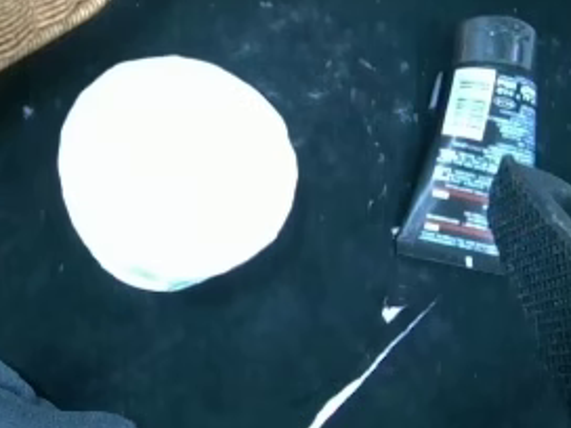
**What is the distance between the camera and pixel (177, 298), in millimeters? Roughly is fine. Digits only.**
307

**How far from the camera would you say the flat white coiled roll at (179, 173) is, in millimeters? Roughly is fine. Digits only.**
288

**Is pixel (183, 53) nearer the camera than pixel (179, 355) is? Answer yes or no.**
no

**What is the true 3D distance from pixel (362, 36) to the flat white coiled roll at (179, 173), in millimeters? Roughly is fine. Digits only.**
161

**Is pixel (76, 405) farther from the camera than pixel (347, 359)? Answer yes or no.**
no

